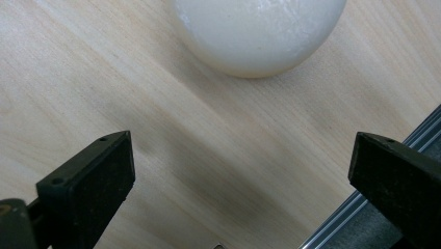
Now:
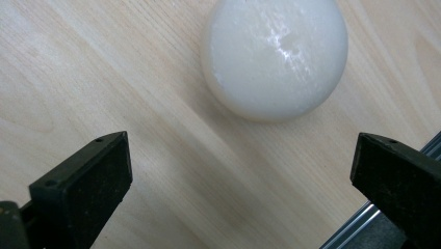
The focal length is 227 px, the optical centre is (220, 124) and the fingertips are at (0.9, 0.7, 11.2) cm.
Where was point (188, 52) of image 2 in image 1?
[157, 3]
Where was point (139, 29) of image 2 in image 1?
out of view
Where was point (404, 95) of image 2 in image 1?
[423, 36]
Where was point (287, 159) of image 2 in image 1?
[285, 122]
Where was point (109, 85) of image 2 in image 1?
[69, 52]
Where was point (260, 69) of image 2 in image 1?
[237, 2]
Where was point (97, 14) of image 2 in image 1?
out of view
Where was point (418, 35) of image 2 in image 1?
out of view
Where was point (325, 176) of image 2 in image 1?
[330, 139]
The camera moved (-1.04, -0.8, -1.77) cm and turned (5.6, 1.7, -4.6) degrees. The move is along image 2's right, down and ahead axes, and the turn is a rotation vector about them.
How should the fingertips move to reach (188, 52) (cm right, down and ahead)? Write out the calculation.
Same point in image 1: (157, 3)
Lens distortion: small
Corrected for the turn = (157, 3) rotated by (-5.6, -1.7, 4.6) degrees = (161, 25)
Disparity in x = 161 - 188 = -27 px
Pixels from centre = 161 - 220 = -59 px
Depth = (focal length * move right - pixels from centre * move ahead) / disparity = (227 * (-1.04) - (-59) * (-1.77)) / (-27) = (-236.08 - 104.43) / (-27) = -340.51 / (-27) = 12.6 cm
Right of the camera = (x - centre x) * depth / focal length = (188 - 220) * 12.6 / 227 = -1.8 cm
Down from the camera = (y - centre y) * depth / focal length = (52 - 124) * 12.6 / 227 = -4.0 cm
From the fingertips = (right, down, depth) - fingertips = (-1.8, -4.0, 12.6) - (0.9, 0.7, 11.2) = (-2.7, -4.7, 1.4) cm
Would the fingertips close on that exact spot? no
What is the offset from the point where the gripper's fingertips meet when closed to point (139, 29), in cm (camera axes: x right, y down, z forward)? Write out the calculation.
Same point in image 1: out of view, so can't triangulate
Depth by eye ≈ 12.1 cm
Right of the camera = (x - centre x) * depth / focal length = (139 - 220) * 12.1 / 227 = -4.3 cm
Down from the camera = (y - centre y) * depth / focal length = (29 - 124) * 12.1 / 227 = -5.1 cm
From the fingertips = (right, down, depth) - fingertips = (-4.3, -5.1, 12.1) - (0.9, 0.7, 11.2) = (-5.2, -5.8, 0.9) cm
Would the fingertips close on that exact spot? no
